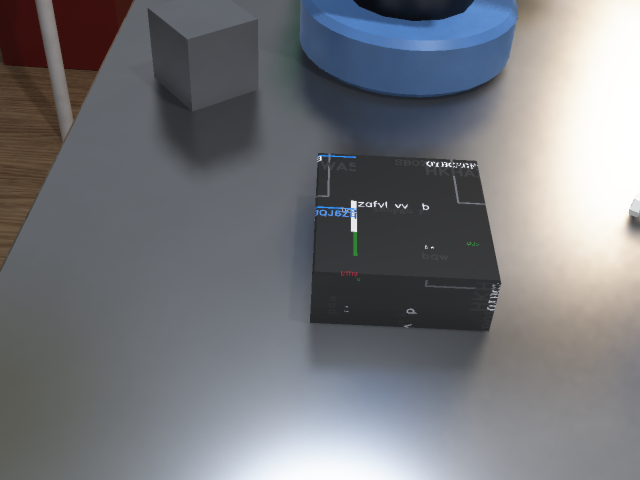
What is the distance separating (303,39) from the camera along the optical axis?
491 millimetres

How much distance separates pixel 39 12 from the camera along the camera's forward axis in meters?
1.462

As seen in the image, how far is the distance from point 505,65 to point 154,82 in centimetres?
20.4

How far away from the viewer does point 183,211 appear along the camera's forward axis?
1.256 ft

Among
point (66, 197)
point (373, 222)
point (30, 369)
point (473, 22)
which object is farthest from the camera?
point (473, 22)

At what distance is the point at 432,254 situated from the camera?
0.325 metres

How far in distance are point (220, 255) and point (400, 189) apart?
0.083 m

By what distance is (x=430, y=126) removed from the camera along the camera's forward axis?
44.5 cm

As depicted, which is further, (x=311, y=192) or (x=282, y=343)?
(x=311, y=192)

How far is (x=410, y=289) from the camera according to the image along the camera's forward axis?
0.319 m

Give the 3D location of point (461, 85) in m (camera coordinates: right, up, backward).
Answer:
(0.079, 0.086, -0.465)

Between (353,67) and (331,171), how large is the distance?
0.119 meters

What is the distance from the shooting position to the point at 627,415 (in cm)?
30.5

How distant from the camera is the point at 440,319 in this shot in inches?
12.95

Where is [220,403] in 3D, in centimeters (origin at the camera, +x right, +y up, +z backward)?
(-3.6, -5.9, -30.1)

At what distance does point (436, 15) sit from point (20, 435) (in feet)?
1.014

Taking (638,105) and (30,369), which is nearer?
(30,369)
